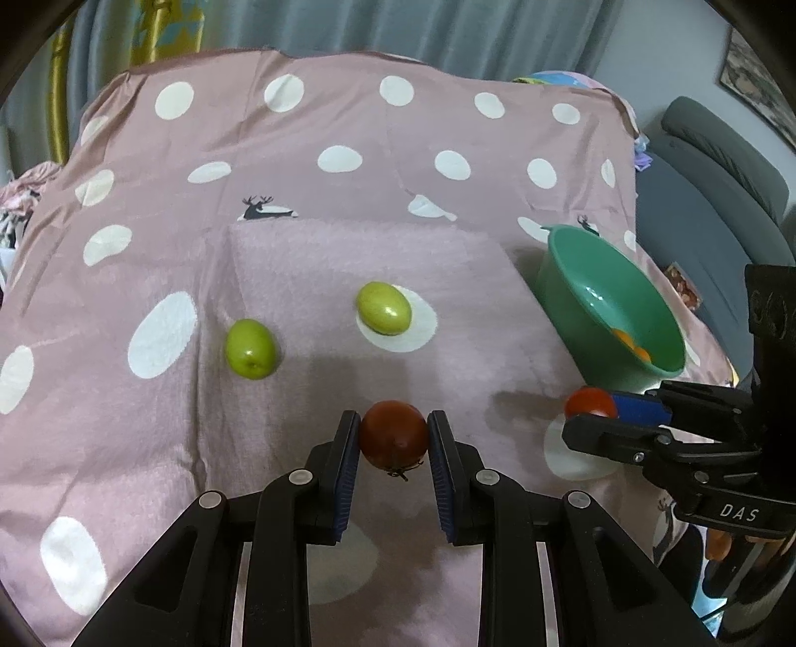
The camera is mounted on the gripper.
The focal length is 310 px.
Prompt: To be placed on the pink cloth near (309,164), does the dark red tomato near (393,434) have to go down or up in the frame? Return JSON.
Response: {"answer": "up"}

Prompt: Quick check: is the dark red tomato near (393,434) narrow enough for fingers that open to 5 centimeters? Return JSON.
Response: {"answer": true}

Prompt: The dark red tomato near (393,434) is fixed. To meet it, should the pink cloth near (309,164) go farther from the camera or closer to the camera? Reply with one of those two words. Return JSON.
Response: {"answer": "closer"}

